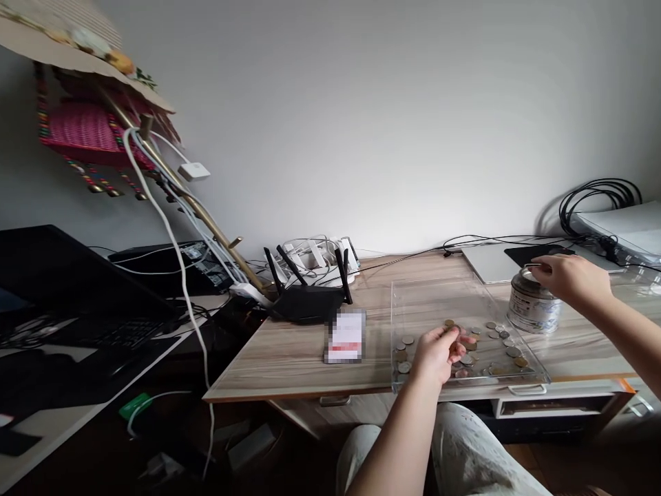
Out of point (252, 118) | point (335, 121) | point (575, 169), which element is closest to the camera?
point (575, 169)

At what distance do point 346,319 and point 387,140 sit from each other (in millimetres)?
1112

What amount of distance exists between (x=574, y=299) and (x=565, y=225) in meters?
0.62

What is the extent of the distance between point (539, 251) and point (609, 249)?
18.0 cm

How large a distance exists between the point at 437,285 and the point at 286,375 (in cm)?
43.9

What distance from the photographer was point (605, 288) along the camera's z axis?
8.00 inches

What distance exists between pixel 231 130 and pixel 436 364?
164.9 cm

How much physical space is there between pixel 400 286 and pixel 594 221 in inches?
27.89

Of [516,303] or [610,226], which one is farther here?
[610,226]

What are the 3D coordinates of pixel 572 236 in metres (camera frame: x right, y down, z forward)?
(0.812, -0.053, 0.546)

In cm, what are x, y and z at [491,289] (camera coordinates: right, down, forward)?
(41.8, 14.8, 48.4)

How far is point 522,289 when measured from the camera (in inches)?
12.62

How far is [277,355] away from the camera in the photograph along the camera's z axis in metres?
0.53

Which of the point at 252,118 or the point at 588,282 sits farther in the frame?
the point at 252,118

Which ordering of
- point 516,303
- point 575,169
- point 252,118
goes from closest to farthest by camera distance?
point 516,303 → point 575,169 → point 252,118

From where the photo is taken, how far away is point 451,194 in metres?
0.94

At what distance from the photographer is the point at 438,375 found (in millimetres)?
290

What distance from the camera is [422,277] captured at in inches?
24.97

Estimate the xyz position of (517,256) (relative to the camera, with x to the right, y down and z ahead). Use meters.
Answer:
(0.593, 0.035, 0.566)

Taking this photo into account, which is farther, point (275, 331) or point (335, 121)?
point (335, 121)

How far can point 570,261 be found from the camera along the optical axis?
23.6 cm

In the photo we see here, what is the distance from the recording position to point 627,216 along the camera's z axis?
46.5cm

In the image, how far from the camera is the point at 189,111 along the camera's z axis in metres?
1.40
